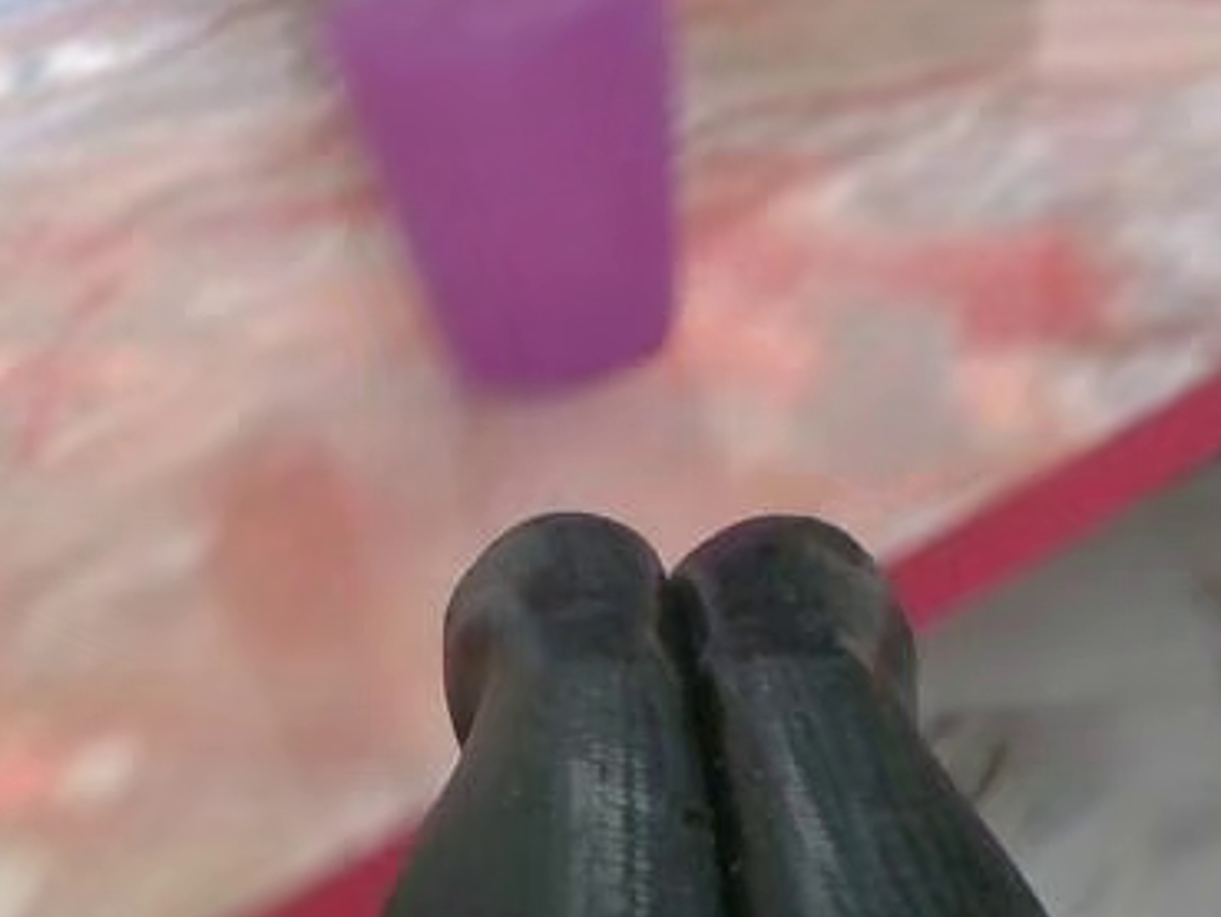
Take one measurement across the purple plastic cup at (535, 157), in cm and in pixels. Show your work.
Actual size ≈ 6.0 cm
Edges: (372, 157), (673, 157)
Size in pixels = 673 - 372 = 301 px
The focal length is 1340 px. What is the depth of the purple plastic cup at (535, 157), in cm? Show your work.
Distance from the camera = focal length × actual size / size in pixels = 1340 × 6.0 / 301 = 26.7 cm
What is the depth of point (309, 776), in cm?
20.1
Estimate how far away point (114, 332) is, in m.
0.37
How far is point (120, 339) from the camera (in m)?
0.36
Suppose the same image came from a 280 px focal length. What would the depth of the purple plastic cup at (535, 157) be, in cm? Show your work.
Distance from the camera = focal length × actual size / size in pixels = 280 × 6.0 / 301 = 5.6 cm
